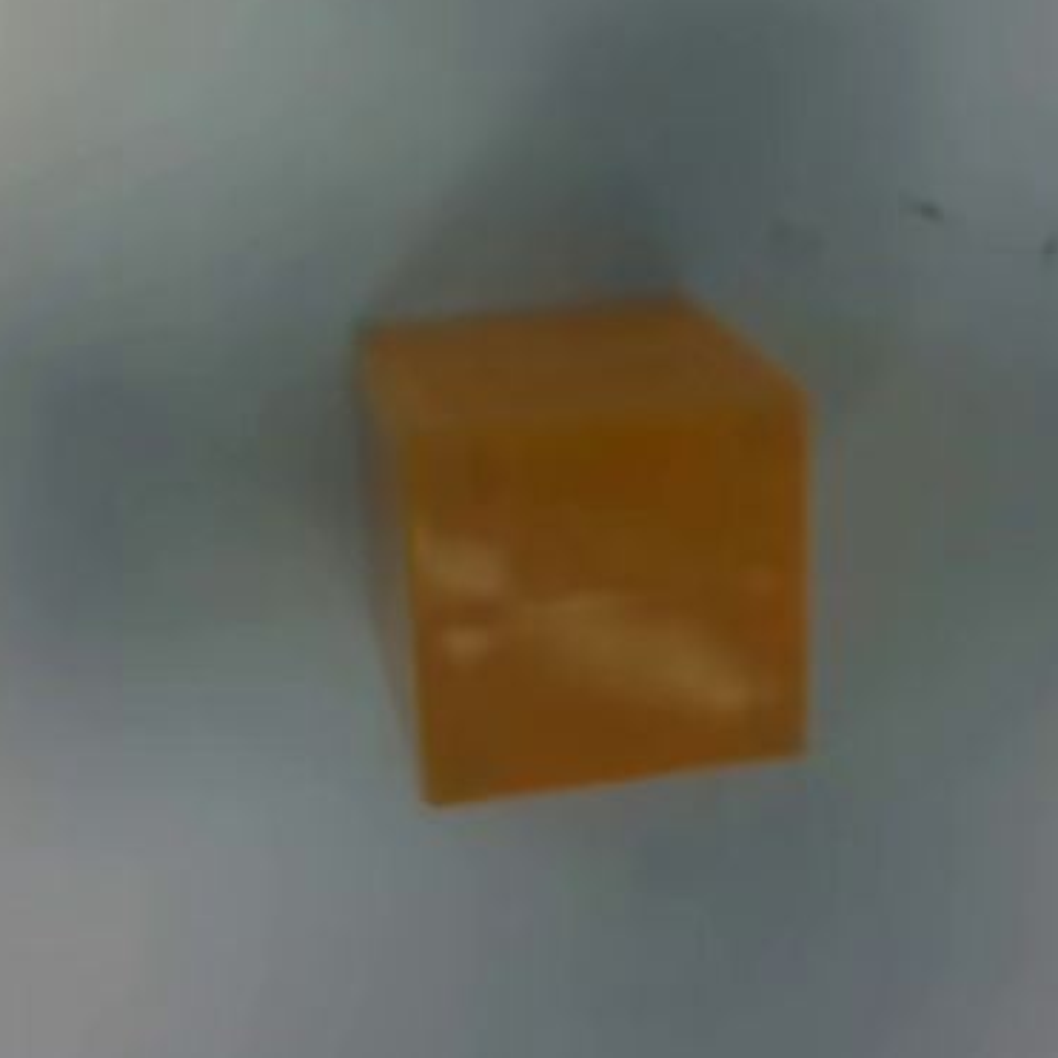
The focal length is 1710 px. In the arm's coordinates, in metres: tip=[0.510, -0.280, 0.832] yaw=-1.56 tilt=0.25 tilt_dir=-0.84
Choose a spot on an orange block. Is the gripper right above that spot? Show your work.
Orange block: pixel (591, 474)
Where the gripper would land: (442, 626)
Gap right in the picture ≈ 0.014 m
Gap up in the picture ≈ 0.014 m
Picture right, in the arm's axes = (cos(yaw), sin(yaw)) = (cos(-1.56), sin(-1.56)) = (0.011, -1.000)
Picture up, in the arm's axes = (-sin(yaw), cos(yaw)) = (1.000, 0.011)
Move = gap right * picture right + gap up * picture up = 0.014 * (0.011, -1.000) + 0.014 * (1.000, 0.011) = (0.014, -0.014) m
Target = tip + move = (0.510, -0.280) + (0.014, -0.014) = (0.524, -0.294) m
Distance to move = sqrt(0.014^2 + (-0.014)^2) = 0.01980 m
Lined up (within 0.02 m)? 0.01980 < 0.02, so yes
